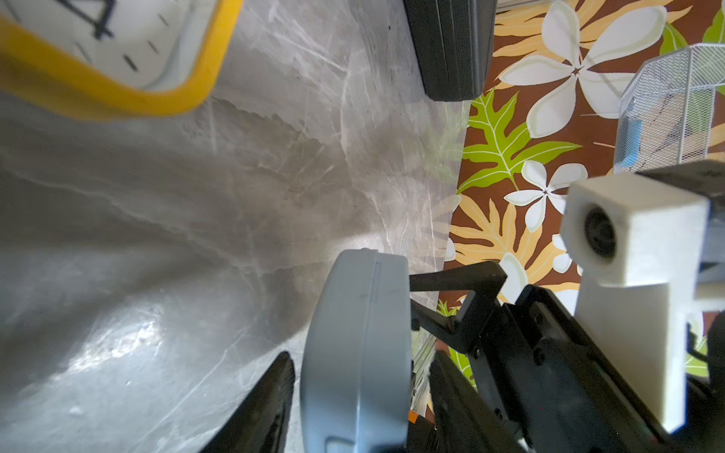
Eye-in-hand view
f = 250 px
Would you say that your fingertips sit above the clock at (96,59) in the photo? no
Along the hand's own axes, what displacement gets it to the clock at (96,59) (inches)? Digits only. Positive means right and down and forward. (-2, -4, 0)
